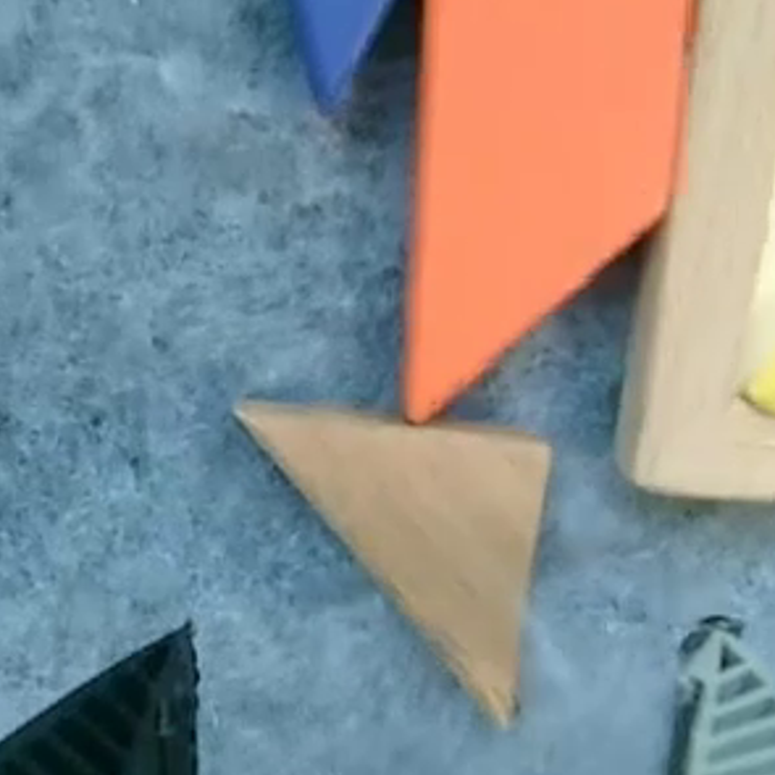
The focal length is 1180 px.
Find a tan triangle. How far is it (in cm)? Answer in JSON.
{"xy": [434, 503], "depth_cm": 13.4}
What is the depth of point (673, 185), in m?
0.12
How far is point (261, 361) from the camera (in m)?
0.13
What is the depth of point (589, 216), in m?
0.12
